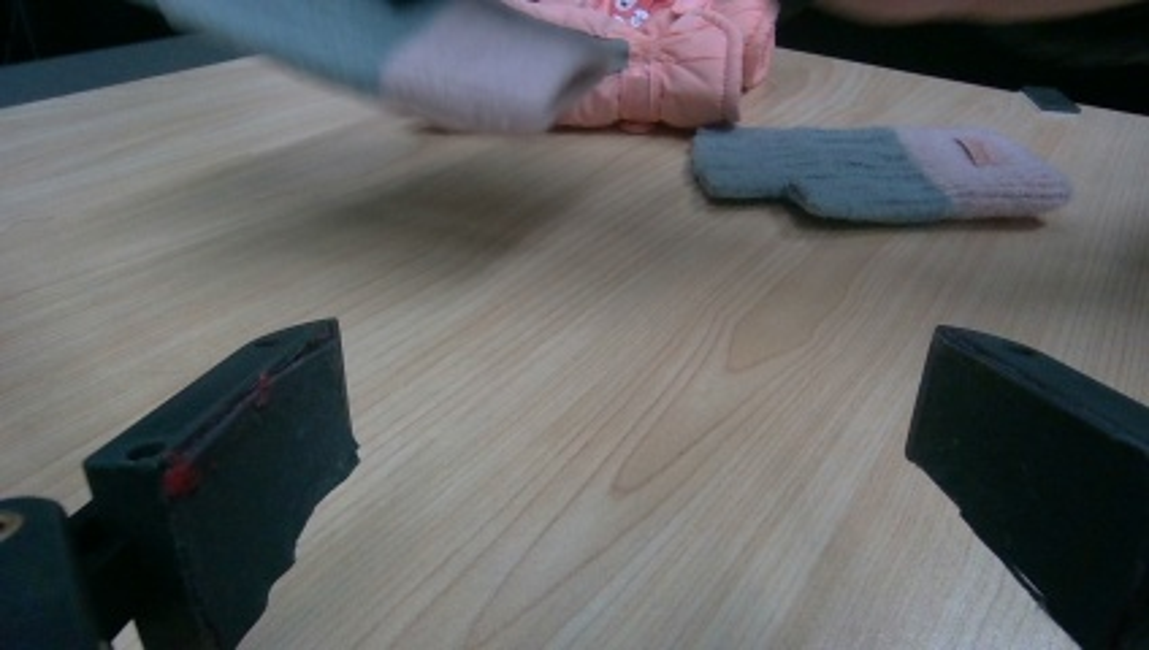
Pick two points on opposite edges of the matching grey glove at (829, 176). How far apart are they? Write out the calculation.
Real size ≈ 16.3 cm
Edges: (692, 176), (1063, 176)
Size in pixels = 1063 − 692 = 371 px
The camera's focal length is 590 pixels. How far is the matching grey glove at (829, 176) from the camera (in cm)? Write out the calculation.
Distance from the camera = focal length × real size / size in pixels = 590 × 16.3 / 371 = 25.9 cm
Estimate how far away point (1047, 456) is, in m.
0.067
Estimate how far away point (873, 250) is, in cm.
24.1
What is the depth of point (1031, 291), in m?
0.218
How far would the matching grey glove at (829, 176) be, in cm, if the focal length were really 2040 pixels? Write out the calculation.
Distance from the camera = focal length × real size / size in pixels = 2040 × 16.3 / 371 = 89.6 cm
